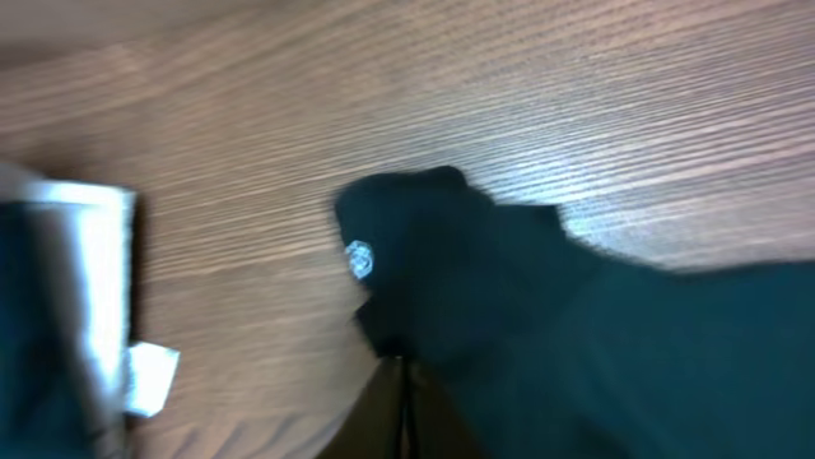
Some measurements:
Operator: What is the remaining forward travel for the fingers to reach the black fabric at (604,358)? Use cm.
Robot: ~9.5 centimetres
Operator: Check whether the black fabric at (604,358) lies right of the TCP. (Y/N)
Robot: Y
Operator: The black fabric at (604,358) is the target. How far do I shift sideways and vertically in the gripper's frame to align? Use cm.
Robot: 10.4 centimetres to the right, 8.4 centimetres down
